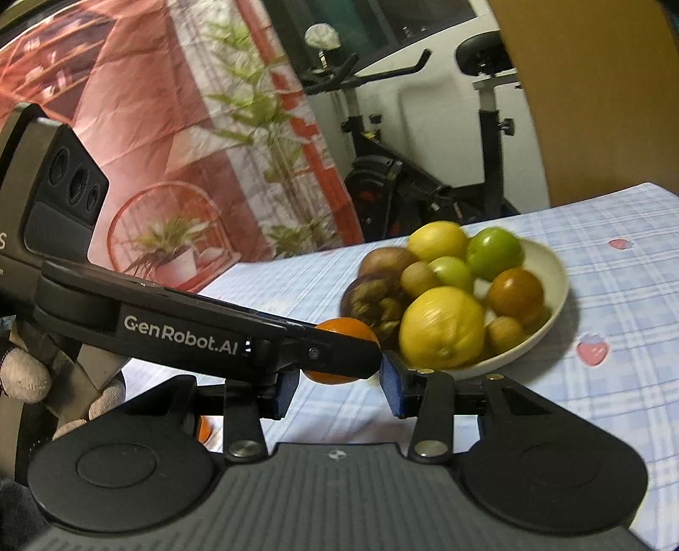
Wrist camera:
Prompt: Point x=303, y=110 closer than 30 inches to the lens? Return a boolean.
Response: false

Prompt: Which lies at the greater depth: point x=330, y=451 or point x=484, y=187?
Response: point x=484, y=187

Prompt: Point x=381, y=112 is how far from point x=484, y=187 in inches?
Response: 27.5 inches

Prompt: how far point x=130, y=70 from point x=569, y=222
Give it in inches.
Response: 47.2 inches

Prompt: From where this photo was taken, how far away is point x=569, y=222 in inches?
Response: 11.9 inches

